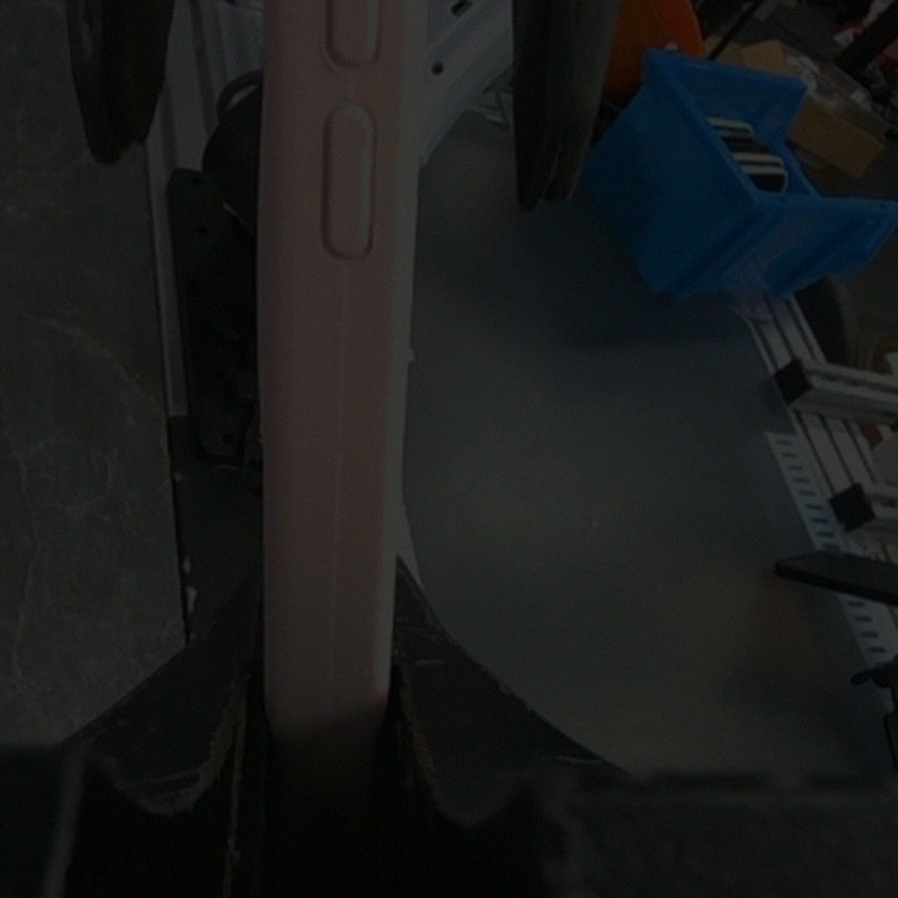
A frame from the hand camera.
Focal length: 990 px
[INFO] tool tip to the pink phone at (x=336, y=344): 7cm
